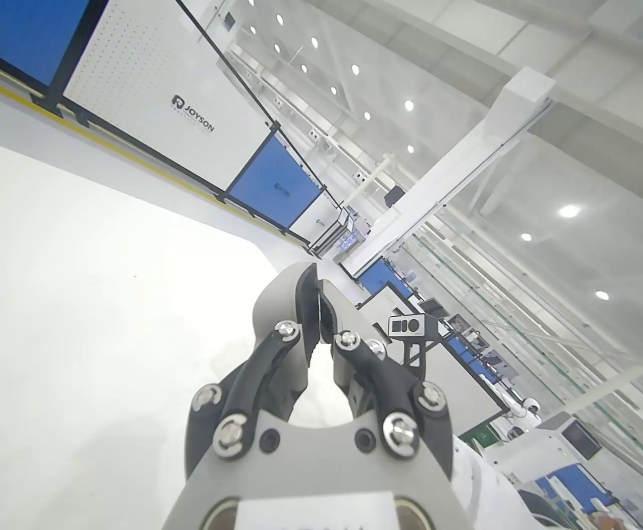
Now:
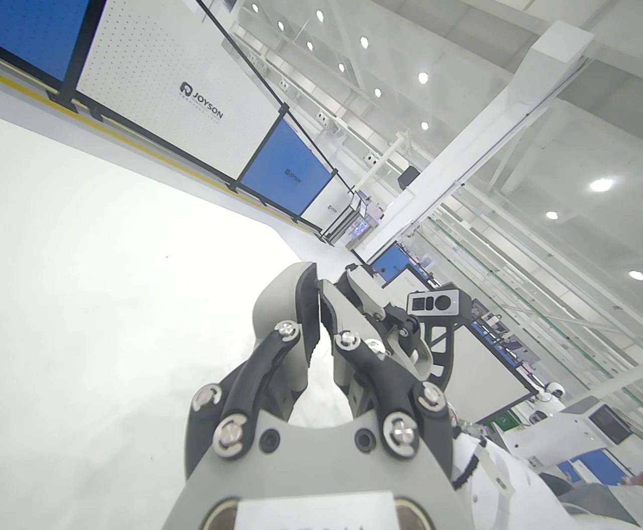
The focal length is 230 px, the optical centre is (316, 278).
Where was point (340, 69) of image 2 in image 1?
[332, 92]
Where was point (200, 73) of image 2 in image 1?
[193, 87]
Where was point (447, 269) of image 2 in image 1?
[431, 285]
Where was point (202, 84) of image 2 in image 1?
[195, 98]
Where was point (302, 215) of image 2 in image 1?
[290, 227]
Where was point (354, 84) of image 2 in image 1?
[346, 106]
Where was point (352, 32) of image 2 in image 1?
[345, 60]
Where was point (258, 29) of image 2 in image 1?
[255, 49]
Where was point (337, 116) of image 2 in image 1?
[329, 135]
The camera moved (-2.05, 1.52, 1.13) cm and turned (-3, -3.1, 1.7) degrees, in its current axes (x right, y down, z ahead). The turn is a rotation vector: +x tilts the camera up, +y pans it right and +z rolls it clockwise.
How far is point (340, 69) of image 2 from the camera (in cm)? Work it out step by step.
Match in image 1: (332, 92)
Lens distortion: small
Without the rotation = (332, 92) rotated by (3, 3.1, -1.7) degrees = (340, 70)
Parallax in y = 70 - 69 = 1 px, too small to triangulate
Depth by eye ≈ 458.2 cm
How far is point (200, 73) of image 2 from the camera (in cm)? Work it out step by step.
Match in image 1: (193, 87)
Lens distortion: small
Without the rotation = (193, 87) rotated by (3, 3.1, -1.7) degrees = (198, 75)
Parallax in x = 198 - 200 = -2 px, too small to triangulate
Depth by eye ≈ 159.4 cm
